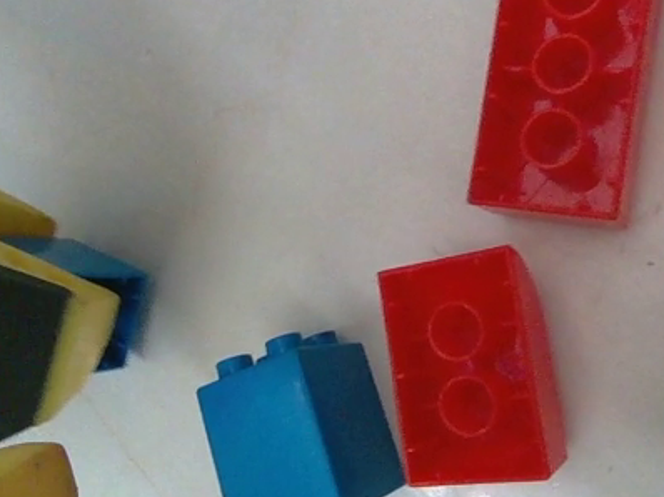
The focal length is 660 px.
Q1. To give the small red brick near (467, 364) more sideways clearance from the long red brick near (568, 62), which way should the small red brick near (467, 364) be slid in the image, left or right?
A1. left

Q2. If the small red brick near (467, 364) stays put and the long red brick near (568, 62) is nudged so they touch, which way is the long red brick near (568, 62) nudged, right or left, as the camera sees it?
A2. left

